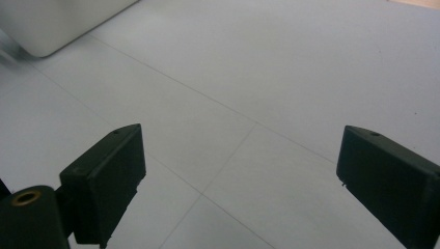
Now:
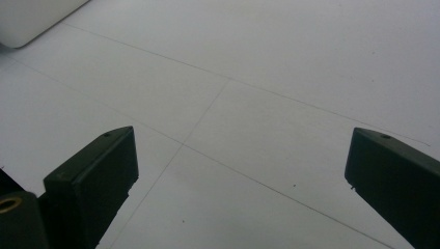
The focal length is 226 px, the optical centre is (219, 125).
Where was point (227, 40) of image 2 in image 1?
[257, 78]
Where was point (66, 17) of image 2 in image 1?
[93, 28]
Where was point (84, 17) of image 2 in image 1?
[111, 31]
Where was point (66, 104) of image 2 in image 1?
[83, 127]
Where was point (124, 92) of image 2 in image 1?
[143, 123]
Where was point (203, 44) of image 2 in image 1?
[231, 78]
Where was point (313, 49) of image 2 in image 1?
[349, 100]
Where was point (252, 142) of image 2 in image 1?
[276, 204]
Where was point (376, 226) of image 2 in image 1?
out of view
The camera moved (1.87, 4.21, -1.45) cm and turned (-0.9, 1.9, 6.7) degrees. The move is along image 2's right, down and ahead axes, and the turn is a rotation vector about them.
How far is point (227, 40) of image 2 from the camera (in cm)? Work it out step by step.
Match in image 1: (257, 78)
Lens distortion: small
With the camera's turn undone = (257, 78) rotated by (0.9, -1.9, -6.7) degrees = (244, 71)
Disparity in y = 71 - 40 = 31 px
Pixels from centre = 71 - 125 = -54 px
Depth = (focal length × move down - pixels from centre × move ahead) / disparity = (226 × 4.21 - (-54) × (-1.45)) / 31 = (951.46 - 78.3) / 31 = 873.16 / 31 = 28.2 cm
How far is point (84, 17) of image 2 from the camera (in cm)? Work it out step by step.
Match in image 1: (111, 31)
Lens distortion: small
With the camera's turn undone = (111, 31) rotated by (0.9, -1.9, -6.7) degrees = (90, 39)
Disparity in y = 39 - 17 = 22 px
Pixels from centre = 39 - 125 = -86 px
Depth = (focal length × move down - pixels from centre × move ahead) / disparity = (226 × 4.21 - (-86) × (-1.45)) / 22 = (951.46 - 124.7) / 22 = 826.76 / 22 = 37.6 cm
